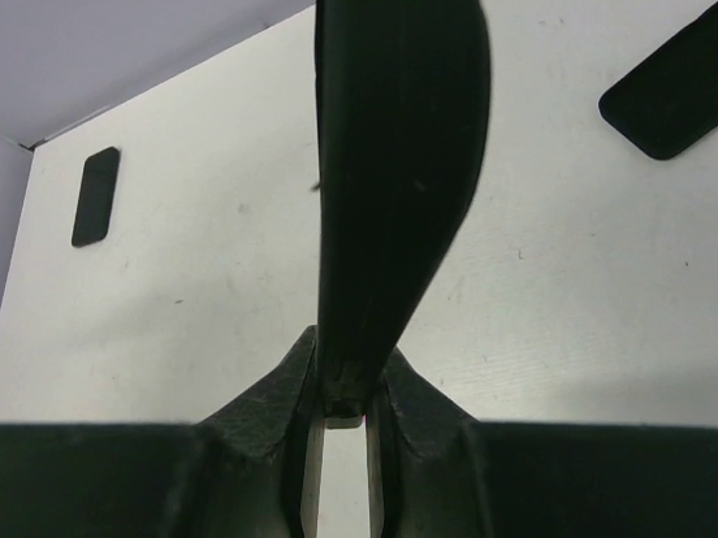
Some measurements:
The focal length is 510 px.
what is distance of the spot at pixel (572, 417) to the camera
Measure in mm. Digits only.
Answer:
348
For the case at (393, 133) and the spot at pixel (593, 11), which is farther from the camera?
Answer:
spot at pixel (593, 11)
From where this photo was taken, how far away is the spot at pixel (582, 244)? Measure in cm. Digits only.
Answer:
38.1
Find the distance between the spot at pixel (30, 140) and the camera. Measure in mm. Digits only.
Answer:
892
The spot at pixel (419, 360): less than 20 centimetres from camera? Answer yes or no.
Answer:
no
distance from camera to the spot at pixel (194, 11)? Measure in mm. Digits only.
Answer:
651
